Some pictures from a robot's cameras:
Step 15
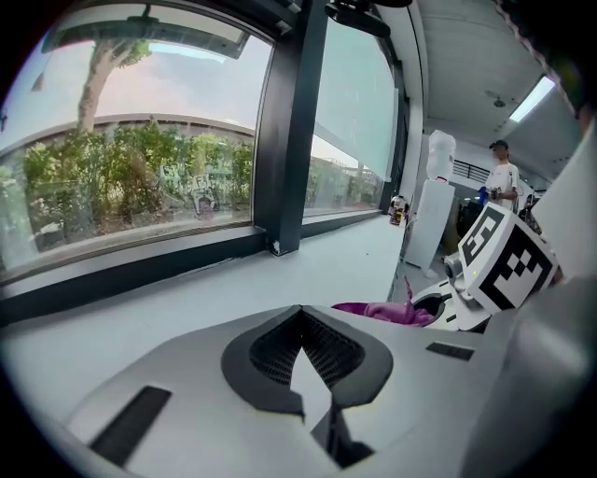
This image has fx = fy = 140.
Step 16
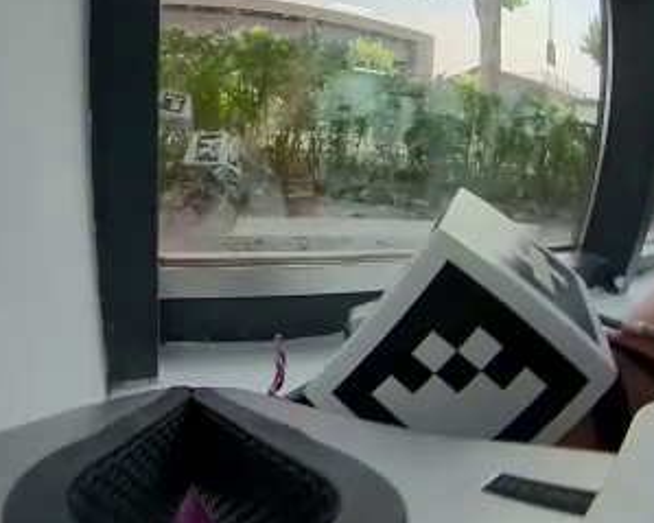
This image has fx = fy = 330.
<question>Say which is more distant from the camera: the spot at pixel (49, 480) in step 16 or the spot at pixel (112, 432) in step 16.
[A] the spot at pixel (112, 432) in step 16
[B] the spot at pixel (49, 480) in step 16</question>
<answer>[A] the spot at pixel (112, 432) in step 16</answer>
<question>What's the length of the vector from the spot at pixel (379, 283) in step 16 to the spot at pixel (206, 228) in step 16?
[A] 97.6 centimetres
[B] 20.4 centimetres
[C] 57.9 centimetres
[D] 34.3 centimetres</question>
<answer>[B] 20.4 centimetres</answer>
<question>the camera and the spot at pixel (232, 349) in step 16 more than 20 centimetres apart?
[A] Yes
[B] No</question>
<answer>[A] Yes</answer>
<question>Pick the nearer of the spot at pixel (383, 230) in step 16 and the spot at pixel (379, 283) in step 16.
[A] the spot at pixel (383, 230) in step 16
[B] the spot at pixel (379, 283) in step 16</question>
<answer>[B] the spot at pixel (379, 283) in step 16</answer>
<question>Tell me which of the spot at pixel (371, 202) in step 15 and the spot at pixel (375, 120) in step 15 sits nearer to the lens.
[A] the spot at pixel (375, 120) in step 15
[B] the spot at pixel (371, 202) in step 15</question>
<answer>[A] the spot at pixel (375, 120) in step 15</answer>
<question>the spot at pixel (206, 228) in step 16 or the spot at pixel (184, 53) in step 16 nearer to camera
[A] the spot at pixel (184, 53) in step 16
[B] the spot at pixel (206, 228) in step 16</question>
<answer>[A] the spot at pixel (184, 53) in step 16</answer>
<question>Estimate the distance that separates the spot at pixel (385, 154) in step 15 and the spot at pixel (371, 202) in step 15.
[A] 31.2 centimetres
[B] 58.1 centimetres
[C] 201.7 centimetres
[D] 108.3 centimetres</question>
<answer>[B] 58.1 centimetres</answer>
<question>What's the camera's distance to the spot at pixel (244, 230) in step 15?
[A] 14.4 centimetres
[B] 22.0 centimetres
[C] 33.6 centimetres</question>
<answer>[C] 33.6 centimetres</answer>
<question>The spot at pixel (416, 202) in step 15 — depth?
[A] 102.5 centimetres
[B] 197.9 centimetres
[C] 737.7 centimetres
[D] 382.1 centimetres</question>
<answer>[B] 197.9 centimetres</answer>
